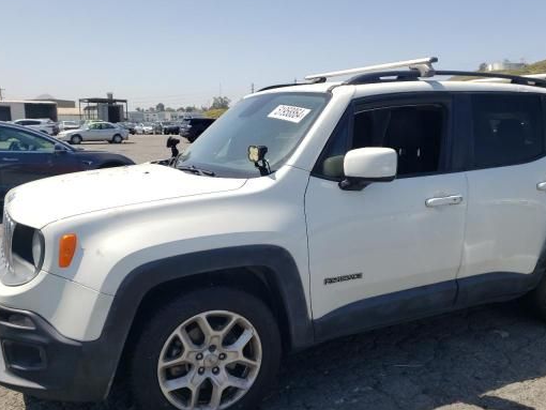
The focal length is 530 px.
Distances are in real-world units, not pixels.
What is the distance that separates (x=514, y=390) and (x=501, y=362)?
39 centimetres

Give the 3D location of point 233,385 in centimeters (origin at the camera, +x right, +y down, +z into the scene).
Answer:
(-21, 98, 286)

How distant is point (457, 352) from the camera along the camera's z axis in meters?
3.73

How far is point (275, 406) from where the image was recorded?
10.2ft

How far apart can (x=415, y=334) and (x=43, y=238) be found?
2763 mm

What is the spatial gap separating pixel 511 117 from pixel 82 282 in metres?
3.07

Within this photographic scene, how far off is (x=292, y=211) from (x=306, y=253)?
0.79ft

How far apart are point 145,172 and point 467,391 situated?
8.08 feet

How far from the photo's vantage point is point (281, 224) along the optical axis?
286 cm

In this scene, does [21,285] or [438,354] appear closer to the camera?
[21,285]

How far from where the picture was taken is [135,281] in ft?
8.30

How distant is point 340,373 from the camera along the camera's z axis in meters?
3.48

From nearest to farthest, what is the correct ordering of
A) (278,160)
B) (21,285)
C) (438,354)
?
(21,285) < (278,160) < (438,354)

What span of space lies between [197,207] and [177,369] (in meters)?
0.86

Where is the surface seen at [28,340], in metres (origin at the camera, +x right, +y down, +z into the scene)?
(-1.15, 0.64, 2.55)

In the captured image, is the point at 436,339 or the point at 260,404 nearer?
the point at 260,404

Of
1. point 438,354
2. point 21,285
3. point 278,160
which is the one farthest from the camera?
point 438,354

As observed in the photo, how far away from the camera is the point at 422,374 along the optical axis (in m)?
3.43

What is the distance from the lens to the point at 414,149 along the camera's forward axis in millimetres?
3557

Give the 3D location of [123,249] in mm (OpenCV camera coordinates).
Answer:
(-702, 213, 2538)

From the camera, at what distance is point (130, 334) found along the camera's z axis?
8.88 feet

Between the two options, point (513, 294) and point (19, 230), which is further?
point (513, 294)

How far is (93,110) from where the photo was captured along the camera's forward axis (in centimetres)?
7809
